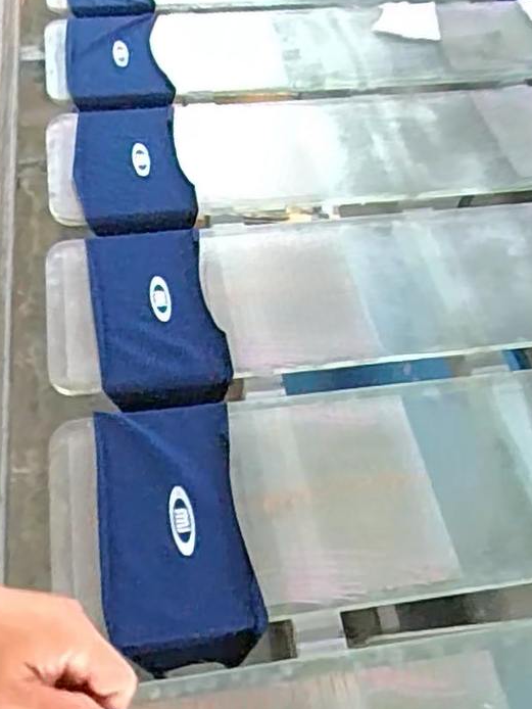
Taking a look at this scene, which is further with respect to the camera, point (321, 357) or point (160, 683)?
point (321, 357)

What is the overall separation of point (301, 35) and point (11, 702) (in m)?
1.006

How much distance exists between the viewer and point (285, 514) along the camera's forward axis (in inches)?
24.54

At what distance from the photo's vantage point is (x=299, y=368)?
716 millimetres

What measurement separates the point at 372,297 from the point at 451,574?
29.9 cm

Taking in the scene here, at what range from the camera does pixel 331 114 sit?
0.977 metres

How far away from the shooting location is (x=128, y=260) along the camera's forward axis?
30.62 inches

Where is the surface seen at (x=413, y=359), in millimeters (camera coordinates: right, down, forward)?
(149, 4, 738)

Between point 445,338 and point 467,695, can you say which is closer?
point 467,695

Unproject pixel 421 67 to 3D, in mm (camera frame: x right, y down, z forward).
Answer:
(227, -422, 1058)

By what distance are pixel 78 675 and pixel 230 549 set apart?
8.51 inches

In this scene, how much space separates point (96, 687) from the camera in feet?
1.290

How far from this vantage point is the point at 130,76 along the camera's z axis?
1042 mm

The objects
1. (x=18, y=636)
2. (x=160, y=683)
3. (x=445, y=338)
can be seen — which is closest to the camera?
(x=18, y=636)

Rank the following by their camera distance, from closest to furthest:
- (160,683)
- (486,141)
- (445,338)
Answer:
1. (160,683)
2. (445,338)
3. (486,141)

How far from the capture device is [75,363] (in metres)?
0.682

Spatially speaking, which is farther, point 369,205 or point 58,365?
point 369,205

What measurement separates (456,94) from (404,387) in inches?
21.55

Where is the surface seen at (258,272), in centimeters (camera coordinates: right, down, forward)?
(-0.8, -8.9, 77.2)

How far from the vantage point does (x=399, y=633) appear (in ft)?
1.963

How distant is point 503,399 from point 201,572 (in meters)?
0.344

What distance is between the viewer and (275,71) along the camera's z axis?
1.033 metres

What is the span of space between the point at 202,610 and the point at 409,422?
0.265m
